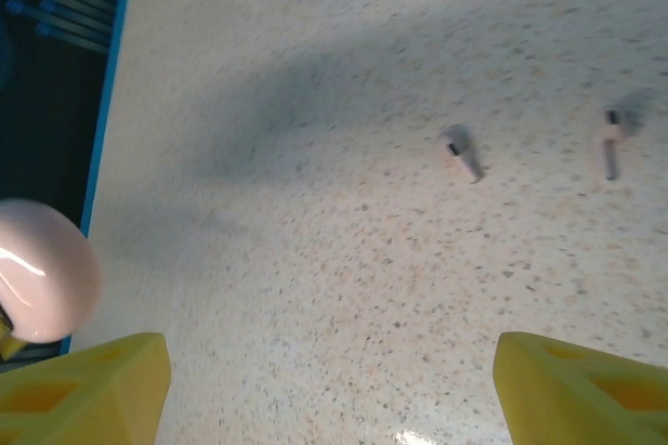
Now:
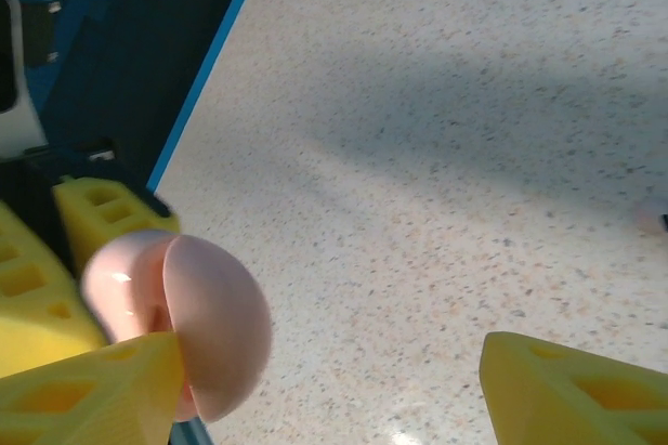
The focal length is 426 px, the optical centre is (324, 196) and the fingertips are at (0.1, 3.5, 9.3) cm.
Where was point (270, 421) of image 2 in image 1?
[233, 443]
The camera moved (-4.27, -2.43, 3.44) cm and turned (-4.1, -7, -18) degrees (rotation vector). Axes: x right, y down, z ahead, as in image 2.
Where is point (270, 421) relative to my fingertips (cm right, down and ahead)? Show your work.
In image 1: (233, 443)
Lens distortion: small
With the camera's turn undone = (233, 443) rotated by (4.1, 7, 18) degrees = (225, 369)
Disparity in y = 369 − 421 = -52 px
Pixels from centre = 369 − 196 = 173 px
Depth = (focal length × move down − pixels from centre × move ahead) / disparity = (426 × (-2.43) − 173 × 3.44) / (-52) = (-1035.18 − 595.12) / (-52) = -1630.3 / (-52) = 31.4 cm
Right of the camera ≈ -4.0 cm
Down from the camera ≈ 16.8 cm
From the fingertips = (right, down, depth) − fingertips = (-4.0, 16.8, 31.4) − (0.1, 3.5, 9.3) = (-4.1, 13.3, 22.1) cm
Between the fingers? no
